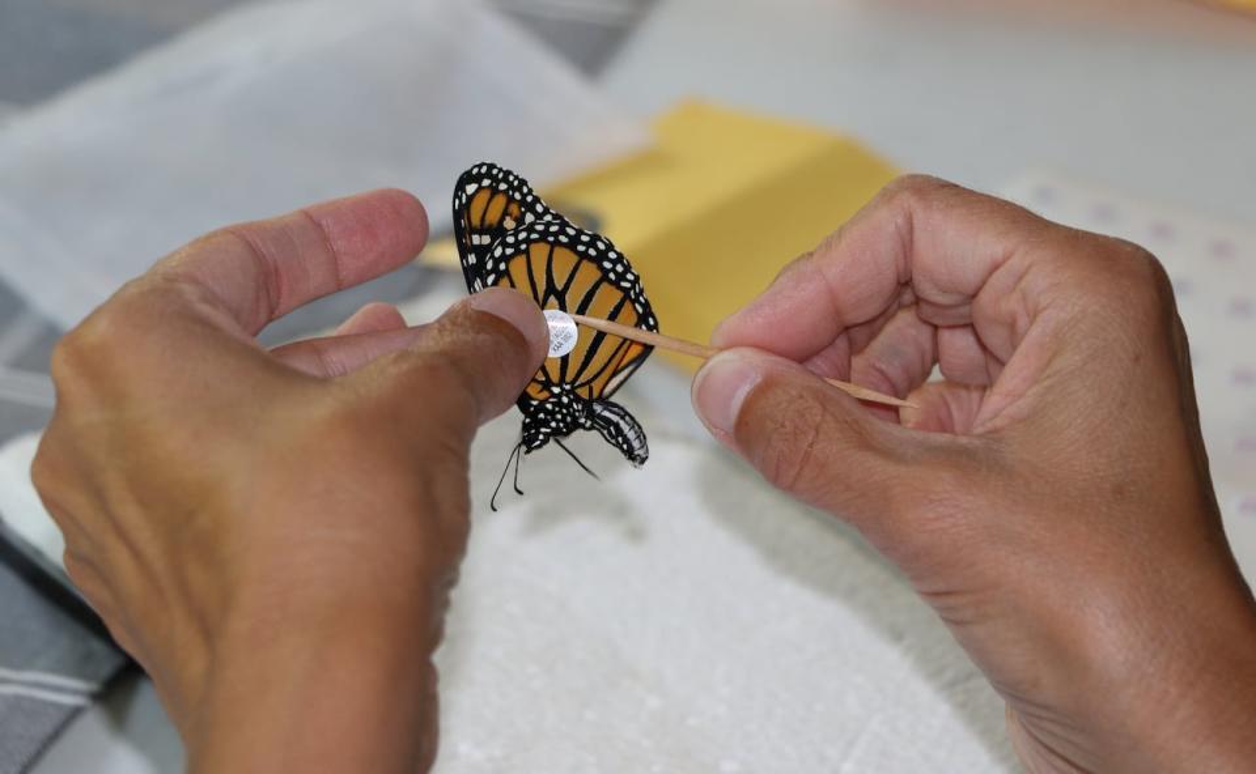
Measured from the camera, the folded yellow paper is 18.3 inches away.
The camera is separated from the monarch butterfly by 12.6 inches.
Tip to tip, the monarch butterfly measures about 2.2 inches.
